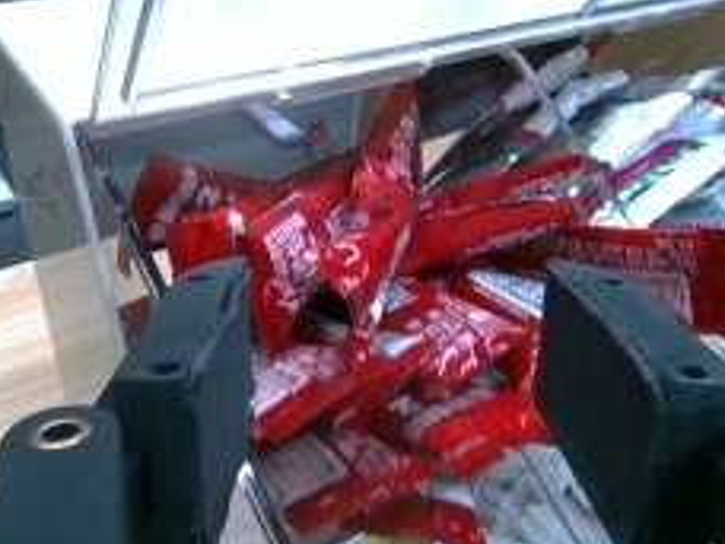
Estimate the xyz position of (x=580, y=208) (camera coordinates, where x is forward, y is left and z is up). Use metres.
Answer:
(0.182, -0.056, 0.017)

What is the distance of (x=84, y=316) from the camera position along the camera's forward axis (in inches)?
6.76

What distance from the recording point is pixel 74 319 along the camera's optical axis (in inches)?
7.24

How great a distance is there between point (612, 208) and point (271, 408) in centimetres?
12.1

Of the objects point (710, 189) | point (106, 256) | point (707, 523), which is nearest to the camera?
point (707, 523)

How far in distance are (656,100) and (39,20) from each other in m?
0.188

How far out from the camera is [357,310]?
0.402 feet

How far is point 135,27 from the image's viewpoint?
0.102 meters

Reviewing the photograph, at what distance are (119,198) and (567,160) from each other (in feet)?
0.358

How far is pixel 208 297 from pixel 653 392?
0.052m

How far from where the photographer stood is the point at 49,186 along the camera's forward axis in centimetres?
15.3

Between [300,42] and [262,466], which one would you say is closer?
[262,466]

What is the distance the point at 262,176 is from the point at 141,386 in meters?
0.118

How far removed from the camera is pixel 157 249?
15.7cm

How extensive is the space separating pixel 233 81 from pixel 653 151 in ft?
0.501

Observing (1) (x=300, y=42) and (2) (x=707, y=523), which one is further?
(1) (x=300, y=42)

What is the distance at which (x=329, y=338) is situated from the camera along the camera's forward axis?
13.7cm

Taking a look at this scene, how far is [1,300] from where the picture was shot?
42.8 cm

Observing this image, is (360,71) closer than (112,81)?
No

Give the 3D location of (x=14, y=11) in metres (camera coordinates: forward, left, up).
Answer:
(0.162, 0.084, 0.063)

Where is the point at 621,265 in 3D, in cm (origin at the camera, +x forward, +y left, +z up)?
(17.9, -6.6, 0.2)

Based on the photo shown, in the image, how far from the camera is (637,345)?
0.253 ft

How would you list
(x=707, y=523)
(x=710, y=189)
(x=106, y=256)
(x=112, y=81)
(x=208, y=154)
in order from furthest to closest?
(x=710, y=189), (x=208, y=154), (x=106, y=256), (x=112, y=81), (x=707, y=523)
